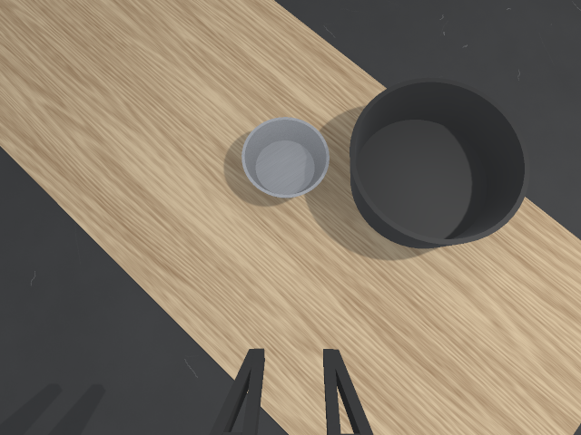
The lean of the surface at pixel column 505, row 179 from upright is 9°.
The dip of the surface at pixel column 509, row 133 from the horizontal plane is 79°.
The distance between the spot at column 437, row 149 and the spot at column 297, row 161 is 93 mm.
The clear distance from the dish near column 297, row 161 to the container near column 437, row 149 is 13 mm.
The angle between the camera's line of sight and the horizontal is 73°.
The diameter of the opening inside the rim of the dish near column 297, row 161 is 51 mm.
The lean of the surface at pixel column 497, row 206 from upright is 9°.
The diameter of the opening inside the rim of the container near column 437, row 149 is 98 mm.
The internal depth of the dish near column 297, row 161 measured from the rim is 18 mm.
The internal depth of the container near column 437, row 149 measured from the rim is 35 mm.
